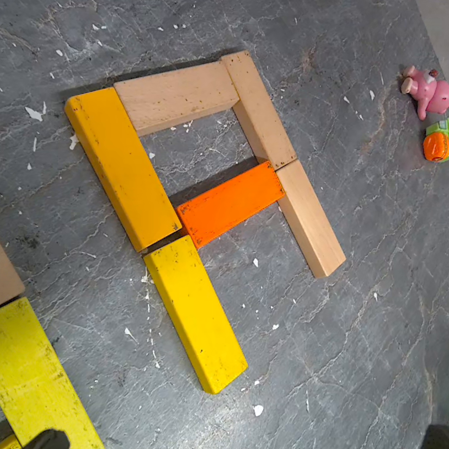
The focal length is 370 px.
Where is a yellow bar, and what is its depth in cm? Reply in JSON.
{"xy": [176, 266], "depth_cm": 22.6}
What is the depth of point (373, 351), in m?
0.333
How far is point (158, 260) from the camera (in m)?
0.221
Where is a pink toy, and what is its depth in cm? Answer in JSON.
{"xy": [433, 94], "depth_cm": 43.2}
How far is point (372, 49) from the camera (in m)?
0.420
